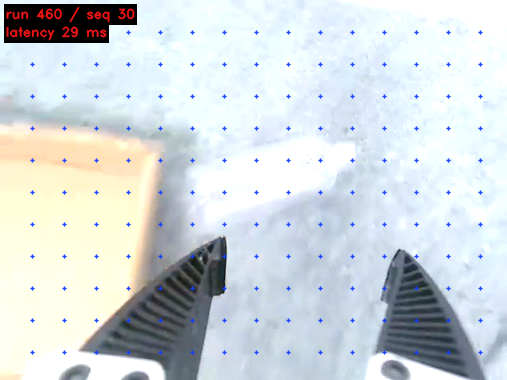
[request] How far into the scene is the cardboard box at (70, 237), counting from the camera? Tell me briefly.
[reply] 0.225m or so.
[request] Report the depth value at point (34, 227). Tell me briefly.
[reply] Somewhere near 0.224m.
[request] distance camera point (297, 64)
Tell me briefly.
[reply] Maybe 0.276m.
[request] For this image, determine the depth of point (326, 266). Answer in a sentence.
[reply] It's 0.245m away.
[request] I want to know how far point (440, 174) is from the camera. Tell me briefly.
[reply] 0.272m.
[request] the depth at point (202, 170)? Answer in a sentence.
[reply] It's about 0.246m away.
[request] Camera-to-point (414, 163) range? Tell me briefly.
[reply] 0.271m from the camera.
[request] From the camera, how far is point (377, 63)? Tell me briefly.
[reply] Around 0.287m.
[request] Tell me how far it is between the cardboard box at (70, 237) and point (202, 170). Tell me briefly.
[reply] Roughly 0.093m in a straight line.
